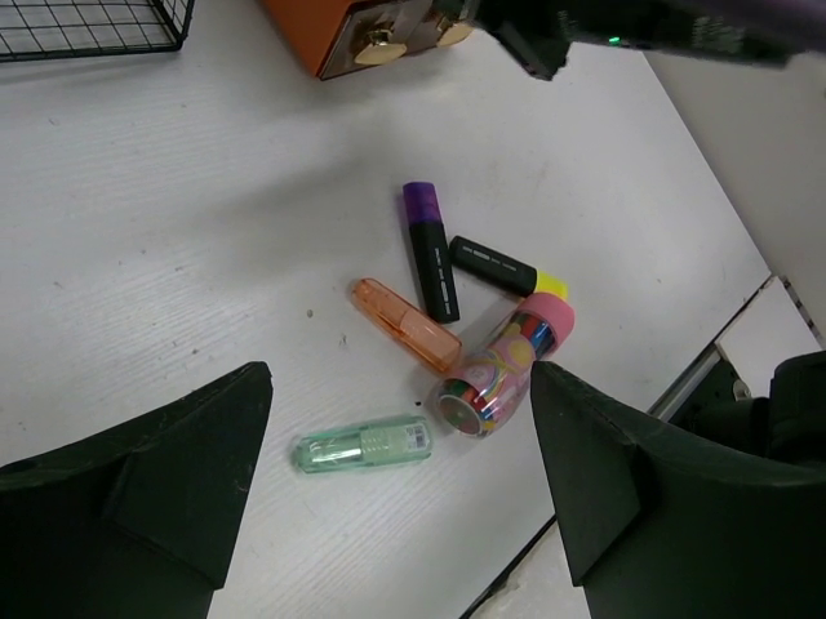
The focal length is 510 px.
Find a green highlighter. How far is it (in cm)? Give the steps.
Location: (396, 439)
Edges: (295, 454), (430, 435)
Span in pixels = sqrt((430 - 295)**2 + (454 - 435)**2) = 136 px
Actual span ~ 8.3 cm
Distance from the camera = focal length * actual span / span in pixels = 510 * 8.3 / 136 = 31.1 cm
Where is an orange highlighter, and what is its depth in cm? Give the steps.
Location: (434, 344)
Edges: (394, 338), (416, 308)
Span in pixels = sqrt((416 - 394)**2 + (338 - 308)**2) = 37 px
Actual span ~ 2.5 cm
Distance from the camera = focal length * actual span / span in pixels = 510 * 2.5 / 37 = 34.5 cm
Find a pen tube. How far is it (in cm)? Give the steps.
Location: (426, 226)
Edges: (416, 182), (445, 322)
Span in pixels = sqrt((445 - 416)**2 + (322 - 182)**2) = 143 px
Actual span ~ 10.5 cm
Distance from the camera = focal length * actual span / span in pixels = 510 * 10.5 / 143 = 37.4 cm
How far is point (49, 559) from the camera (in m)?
0.062
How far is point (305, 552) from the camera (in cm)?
27.4
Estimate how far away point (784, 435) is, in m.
0.356
